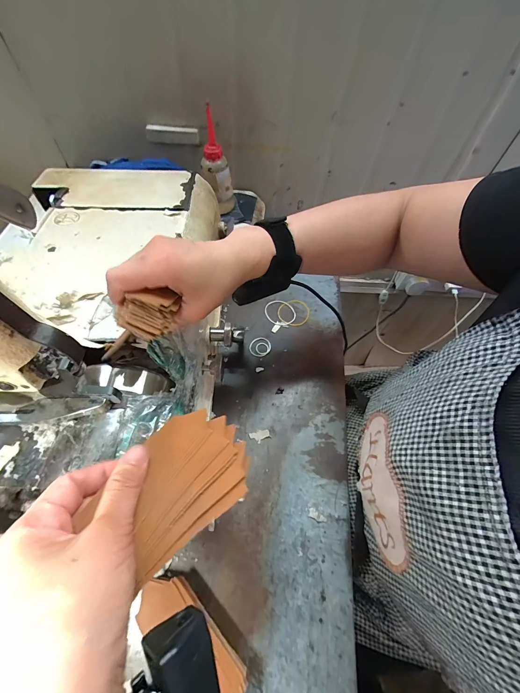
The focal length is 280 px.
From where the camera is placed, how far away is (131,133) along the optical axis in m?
0.59

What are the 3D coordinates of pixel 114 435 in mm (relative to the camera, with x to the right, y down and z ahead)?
(-117, 72, 226)

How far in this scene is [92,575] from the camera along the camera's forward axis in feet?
0.42

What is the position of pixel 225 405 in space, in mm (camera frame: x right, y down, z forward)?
(-48, 82, 390)

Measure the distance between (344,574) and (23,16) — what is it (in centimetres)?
91.4

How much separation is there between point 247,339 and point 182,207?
0.21m

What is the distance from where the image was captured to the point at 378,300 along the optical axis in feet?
3.00

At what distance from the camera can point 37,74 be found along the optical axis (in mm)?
514

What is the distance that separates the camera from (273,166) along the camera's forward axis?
1.953ft

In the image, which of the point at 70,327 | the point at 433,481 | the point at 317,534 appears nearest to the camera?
the point at 433,481

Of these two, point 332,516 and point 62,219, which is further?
point 62,219

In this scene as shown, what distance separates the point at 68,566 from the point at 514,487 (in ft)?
0.79

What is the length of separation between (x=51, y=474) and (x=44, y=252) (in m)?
0.26

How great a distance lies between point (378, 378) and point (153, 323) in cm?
34.1

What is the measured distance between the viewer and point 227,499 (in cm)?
18.2

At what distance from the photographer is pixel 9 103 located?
0.55 m

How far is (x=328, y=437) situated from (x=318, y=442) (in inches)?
0.56

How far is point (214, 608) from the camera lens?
27.7 cm

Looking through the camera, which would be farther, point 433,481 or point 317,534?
point 317,534

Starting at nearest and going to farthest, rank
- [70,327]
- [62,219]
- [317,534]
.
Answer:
[70,327], [317,534], [62,219]

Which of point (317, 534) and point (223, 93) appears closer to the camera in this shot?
point (317, 534)

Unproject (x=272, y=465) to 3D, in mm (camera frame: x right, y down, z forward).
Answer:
(16, 149, 350)

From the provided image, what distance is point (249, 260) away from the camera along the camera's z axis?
10.30 inches
